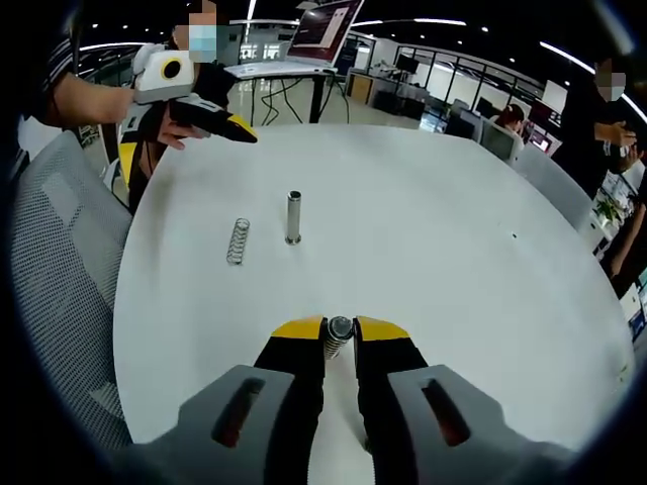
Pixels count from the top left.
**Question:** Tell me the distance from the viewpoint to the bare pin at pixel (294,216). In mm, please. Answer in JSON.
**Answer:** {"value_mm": 213}

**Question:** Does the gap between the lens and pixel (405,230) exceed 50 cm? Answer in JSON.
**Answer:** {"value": false}

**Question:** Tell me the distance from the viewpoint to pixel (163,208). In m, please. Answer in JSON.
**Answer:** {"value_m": 0.228}

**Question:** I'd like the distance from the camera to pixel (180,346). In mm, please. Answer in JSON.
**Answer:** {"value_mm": 119}

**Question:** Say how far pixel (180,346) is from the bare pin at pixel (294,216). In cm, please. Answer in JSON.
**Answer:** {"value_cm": 16.4}

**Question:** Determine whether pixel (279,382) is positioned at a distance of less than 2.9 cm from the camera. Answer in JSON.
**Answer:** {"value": false}

